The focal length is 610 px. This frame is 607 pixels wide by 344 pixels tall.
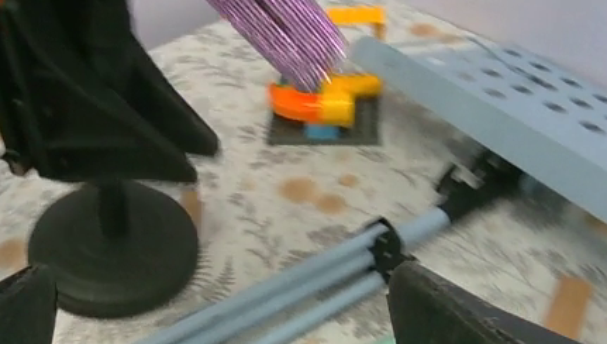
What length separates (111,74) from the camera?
293mm

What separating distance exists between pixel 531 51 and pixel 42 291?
30.47 inches

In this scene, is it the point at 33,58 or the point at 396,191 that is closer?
the point at 33,58

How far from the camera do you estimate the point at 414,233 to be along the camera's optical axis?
0.547m

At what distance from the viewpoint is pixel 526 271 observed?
0.550 metres

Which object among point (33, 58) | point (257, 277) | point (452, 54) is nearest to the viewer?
point (33, 58)

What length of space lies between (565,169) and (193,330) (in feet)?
1.016

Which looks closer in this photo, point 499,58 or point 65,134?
point 65,134

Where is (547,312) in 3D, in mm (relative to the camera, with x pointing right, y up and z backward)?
(193, -113, -511)

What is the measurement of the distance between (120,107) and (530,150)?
348 millimetres

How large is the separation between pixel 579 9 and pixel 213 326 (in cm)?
54.6

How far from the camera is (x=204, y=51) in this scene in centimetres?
86.7

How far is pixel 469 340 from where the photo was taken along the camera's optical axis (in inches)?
4.05

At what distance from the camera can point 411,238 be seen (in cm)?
54.7

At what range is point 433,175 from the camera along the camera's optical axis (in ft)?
2.122

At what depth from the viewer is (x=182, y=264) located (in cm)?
50.7

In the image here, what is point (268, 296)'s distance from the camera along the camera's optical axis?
49.2 centimetres

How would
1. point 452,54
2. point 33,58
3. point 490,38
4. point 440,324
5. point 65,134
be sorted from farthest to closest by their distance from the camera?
point 490,38, point 452,54, point 65,134, point 33,58, point 440,324

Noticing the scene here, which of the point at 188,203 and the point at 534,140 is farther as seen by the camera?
the point at 188,203

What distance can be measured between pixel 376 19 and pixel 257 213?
250 mm

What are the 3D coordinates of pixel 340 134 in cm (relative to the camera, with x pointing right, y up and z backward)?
(3.8, 4.1, -69.4)

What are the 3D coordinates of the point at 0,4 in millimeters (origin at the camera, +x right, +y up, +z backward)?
(-134, 74, -258)

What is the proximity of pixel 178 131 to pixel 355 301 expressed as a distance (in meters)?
0.266
